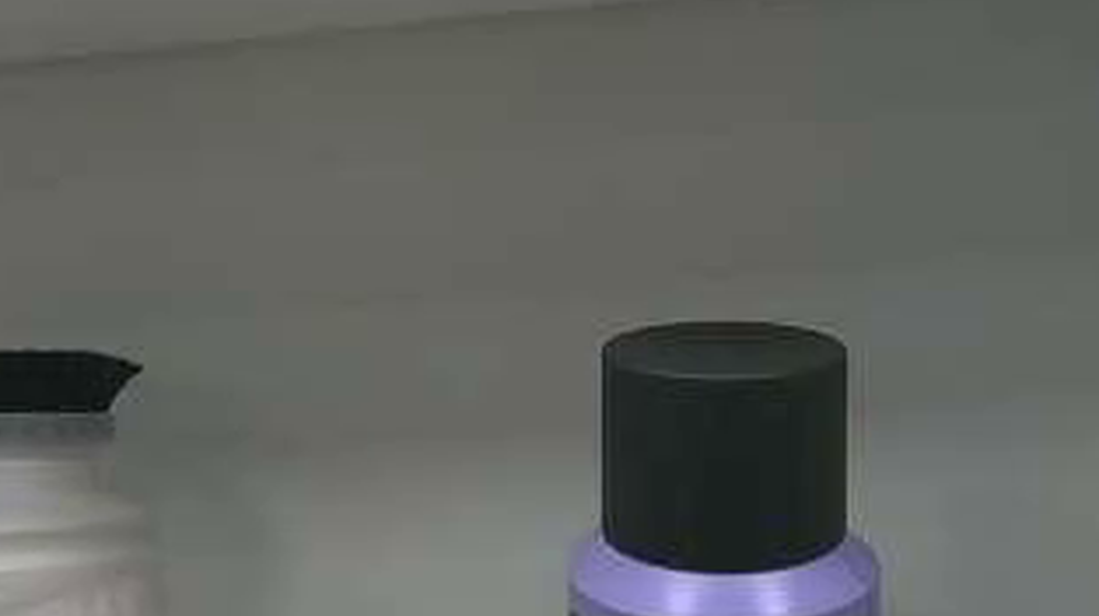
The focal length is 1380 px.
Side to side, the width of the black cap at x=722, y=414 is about 3.2 cm.
